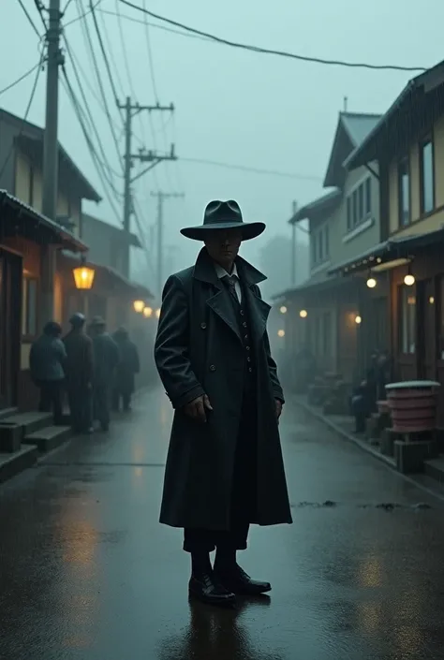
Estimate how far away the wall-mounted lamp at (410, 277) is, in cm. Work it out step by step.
Edge pixels: (408, 266), (408, 286)
True size ≈ 31.8 cm
Size in the image = 286 - 266 = 20 px
Focal length ≈ 840 px
Distance from the camera = focal length × true size / size in the image = 840 × 31.8 / 20 = 1335.6 cm
